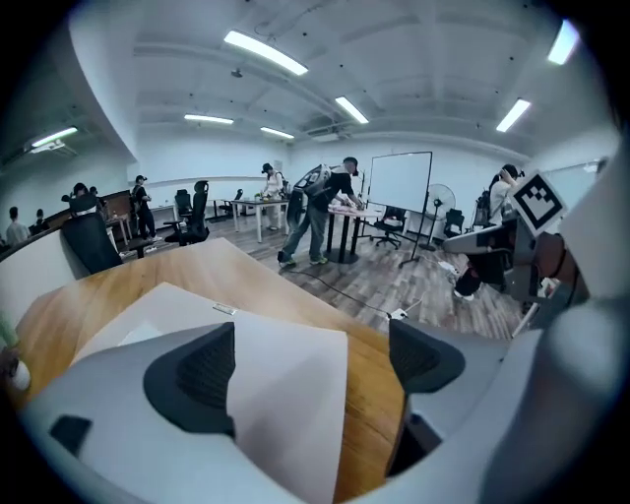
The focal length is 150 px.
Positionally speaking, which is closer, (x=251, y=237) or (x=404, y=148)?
(x=251, y=237)

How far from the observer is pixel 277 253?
7.563ft

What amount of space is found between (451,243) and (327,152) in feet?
19.446

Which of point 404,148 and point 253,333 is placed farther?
point 404,148

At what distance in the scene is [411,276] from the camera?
1.811 m

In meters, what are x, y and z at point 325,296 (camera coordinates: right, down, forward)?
(0.116, 0.446, 1.412)

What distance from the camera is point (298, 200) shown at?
5.032 feet

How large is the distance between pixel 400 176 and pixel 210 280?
2672 mm

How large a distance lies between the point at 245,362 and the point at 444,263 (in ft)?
10.714

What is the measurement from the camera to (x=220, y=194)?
14.006ft

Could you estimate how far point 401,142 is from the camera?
335.8 cm

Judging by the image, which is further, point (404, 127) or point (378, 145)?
point (378, 145)

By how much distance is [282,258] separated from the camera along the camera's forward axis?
188.2cm

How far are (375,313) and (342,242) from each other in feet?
3.515

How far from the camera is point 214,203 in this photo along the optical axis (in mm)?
4078

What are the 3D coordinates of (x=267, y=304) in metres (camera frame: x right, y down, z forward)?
(-0.095, 0.110, 0.289)

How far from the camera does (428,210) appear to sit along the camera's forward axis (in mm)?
3138
